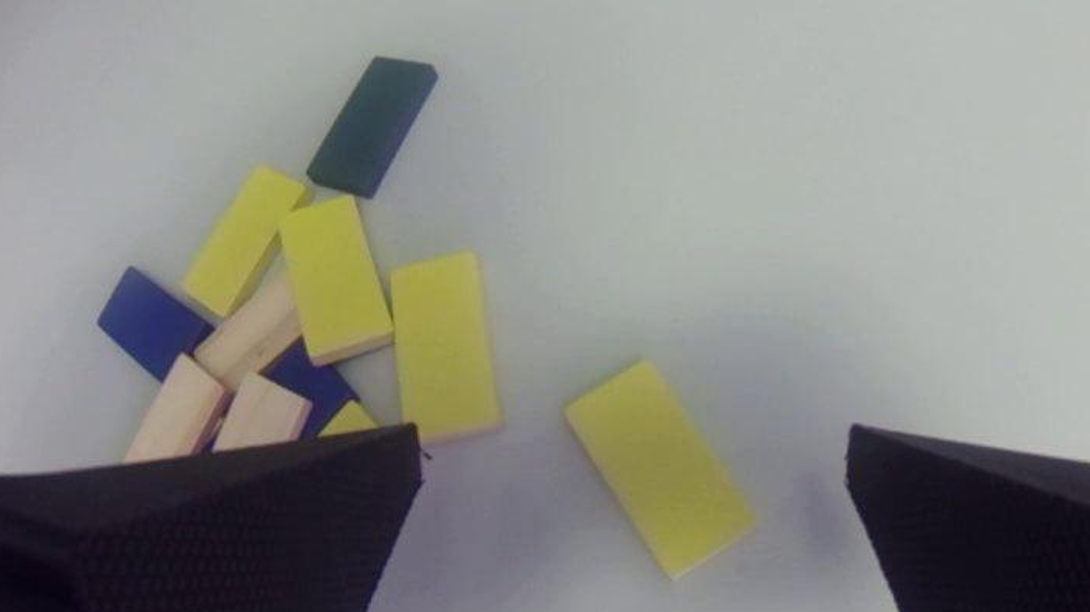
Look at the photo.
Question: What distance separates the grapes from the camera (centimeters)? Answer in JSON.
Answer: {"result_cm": null}

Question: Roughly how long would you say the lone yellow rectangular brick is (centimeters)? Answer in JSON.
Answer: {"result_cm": 4.2}

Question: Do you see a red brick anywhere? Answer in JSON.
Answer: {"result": false}

